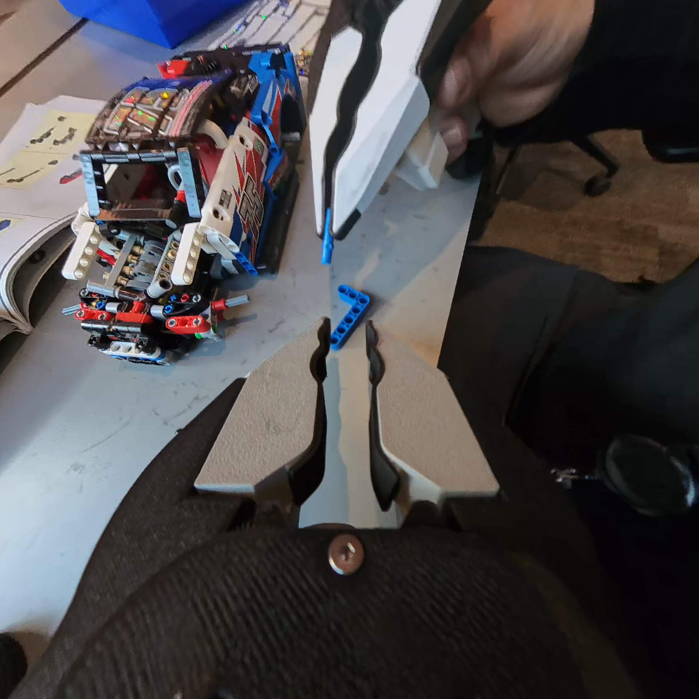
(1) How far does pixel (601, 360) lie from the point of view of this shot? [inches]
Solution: Around 7 in.
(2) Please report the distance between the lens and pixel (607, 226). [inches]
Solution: Its depth is about 38 in.
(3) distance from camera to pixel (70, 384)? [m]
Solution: 0.19 m.
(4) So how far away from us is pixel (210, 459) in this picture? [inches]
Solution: Approximately 3 in.
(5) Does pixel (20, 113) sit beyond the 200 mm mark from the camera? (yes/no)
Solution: yes
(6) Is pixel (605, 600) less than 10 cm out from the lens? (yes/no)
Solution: yes
